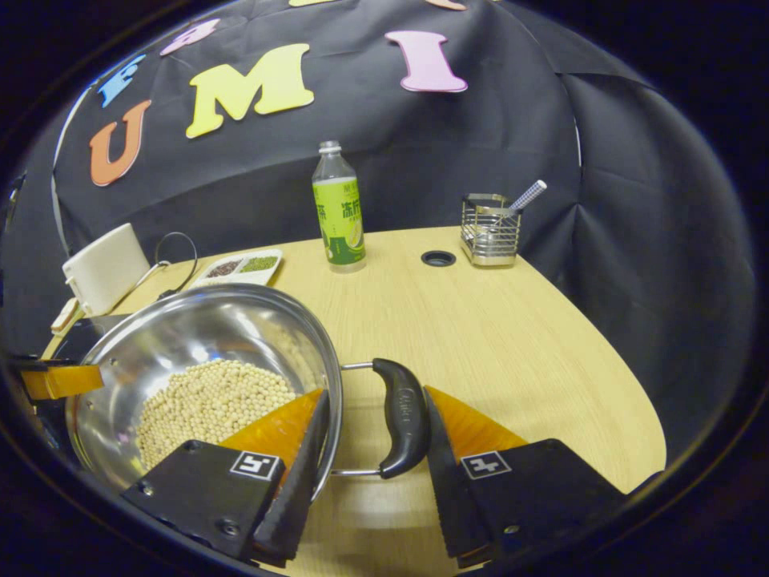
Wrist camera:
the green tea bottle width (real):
62 millimetres.
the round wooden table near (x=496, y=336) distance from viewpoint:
240 millimetres.
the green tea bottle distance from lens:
326 millimetres.
